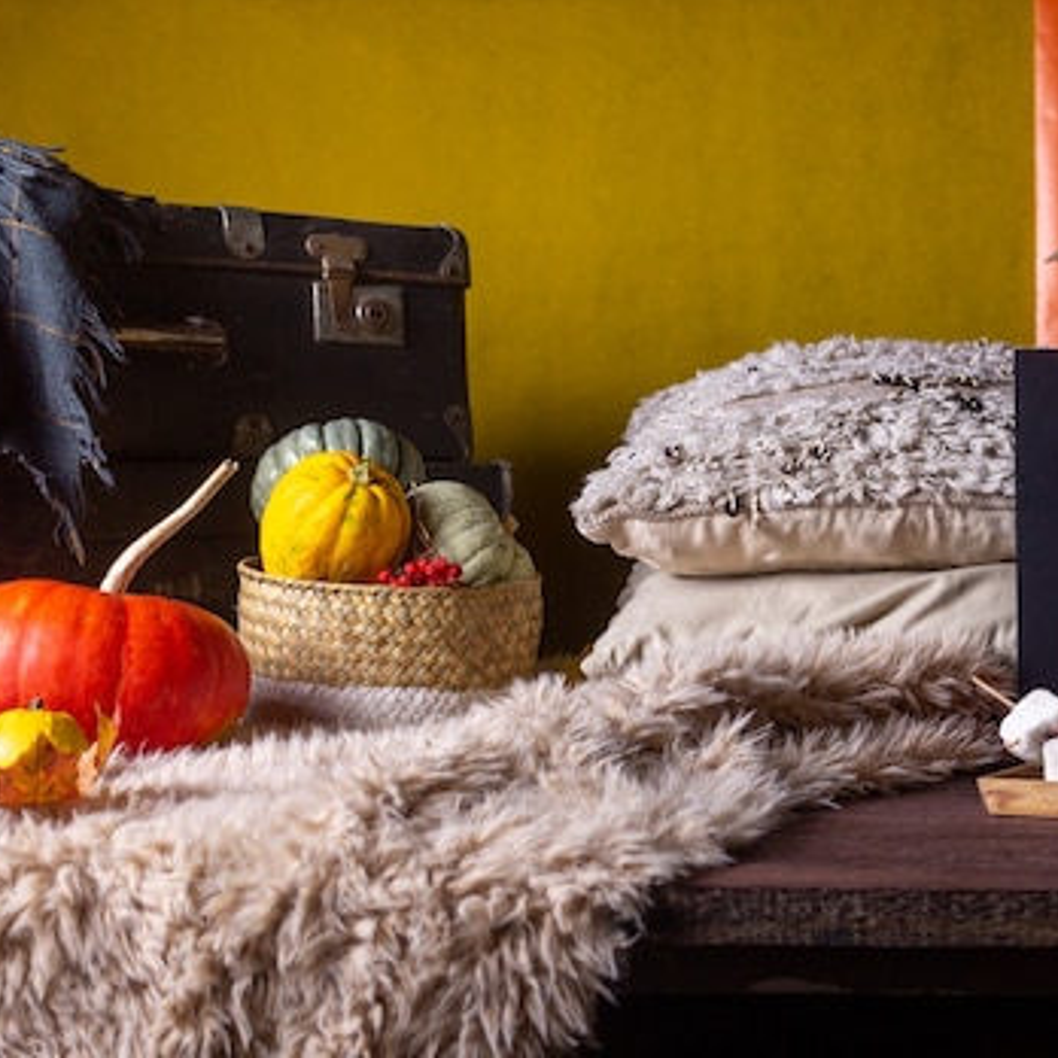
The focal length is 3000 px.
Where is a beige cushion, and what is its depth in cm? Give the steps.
Position in the image: (816, 463)
Opposite edges: (573, 503), (1010, 436)
Size in pixels = sqrt((1010 - 573)^2 + (503 - 436)^2) = 442 px
Physical size: about 29.1 cm
Depth = focal length * physical size / size in pixels = 3000 * 29.1 / 442 = 197.5 cm
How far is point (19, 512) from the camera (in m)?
2.176
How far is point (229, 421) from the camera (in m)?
2.374
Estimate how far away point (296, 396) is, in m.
2.427
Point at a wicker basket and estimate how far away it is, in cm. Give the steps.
Position in the image: (390, 630)
Opposite edges: (238, 627), (536, 636)
Size in pixels = sqrt((536 - 238)^2 + (636 - 627)^2) = 298 px
Physical size: about 19.8 cm
Depth = focal length * physical size / size in pixels = 3000 * 19.8 / 298 = 199.3 cm
